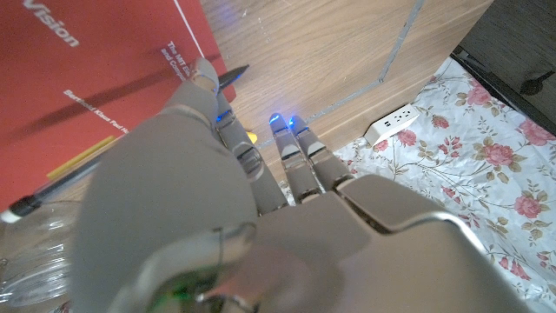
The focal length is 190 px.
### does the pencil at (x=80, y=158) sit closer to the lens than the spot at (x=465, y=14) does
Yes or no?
yes

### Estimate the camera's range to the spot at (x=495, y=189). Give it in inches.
about 19.9 inches

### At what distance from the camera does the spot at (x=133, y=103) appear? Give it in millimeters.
about 151 millimeters

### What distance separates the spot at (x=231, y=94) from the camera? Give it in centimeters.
about 19.0 centimeters

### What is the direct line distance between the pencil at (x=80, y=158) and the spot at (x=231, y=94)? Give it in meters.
about 0.140 meters

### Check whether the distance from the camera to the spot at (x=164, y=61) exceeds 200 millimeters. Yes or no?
no

